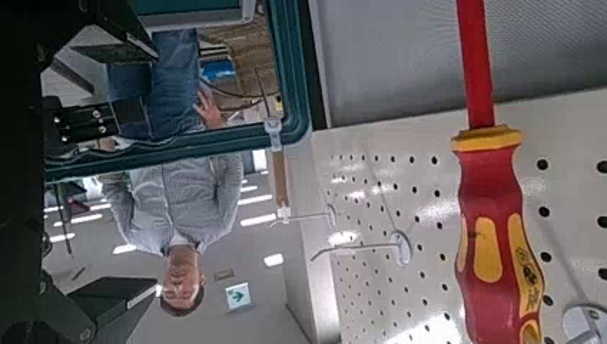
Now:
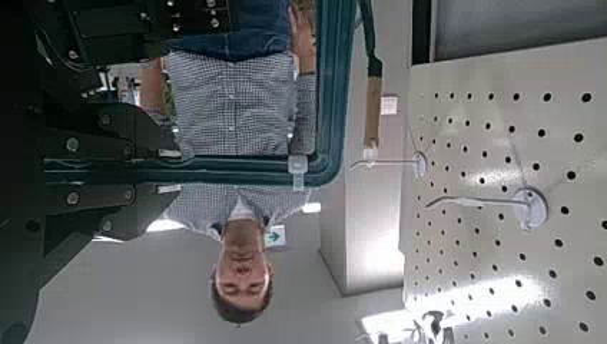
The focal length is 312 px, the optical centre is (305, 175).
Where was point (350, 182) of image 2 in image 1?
[305, 230]
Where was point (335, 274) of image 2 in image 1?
[305, 329]
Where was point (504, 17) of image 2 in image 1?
[366, 95]
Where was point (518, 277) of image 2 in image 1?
[408, 308]
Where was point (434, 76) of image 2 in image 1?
[329, 141]
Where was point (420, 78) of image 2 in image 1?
[319, 142]
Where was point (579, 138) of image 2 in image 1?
[414, 190]
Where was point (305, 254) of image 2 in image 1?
[272, 311]
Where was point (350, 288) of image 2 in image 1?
[320, 342]
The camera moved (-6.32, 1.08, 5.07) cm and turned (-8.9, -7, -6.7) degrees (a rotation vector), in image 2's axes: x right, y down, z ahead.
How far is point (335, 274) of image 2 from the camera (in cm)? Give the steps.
Same point in image 1: (305, 329)
Lens distortion: small
With the camera's turn undone = (305, 329) rotated by (8.9, 7, 6.7) degrees = (328, 274)
Parallax in x = 328 - 335 = -7 px, too small to triangulate
Estimated depth ≈ 275.3 cm
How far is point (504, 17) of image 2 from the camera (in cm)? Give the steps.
Same point in image 1: (366, 95)
Lens distortion: small
With the camera's turn undone = (366, 95) rotated by (8.9, 7, 6.7) degrees = (424, 48)
Parallax in x = 424 - 504 = -80 px
Pixels from centre = 424 - 305 = 119 px
Depth = (focal length × move right - pixels from centre × move ahead) / parallax = (312 × (-6.32) - 119 × 5.07) / (-80) = (-1971.84 - 603.33) / (-80) = -2575.17 / (-80) = 32.2 cm
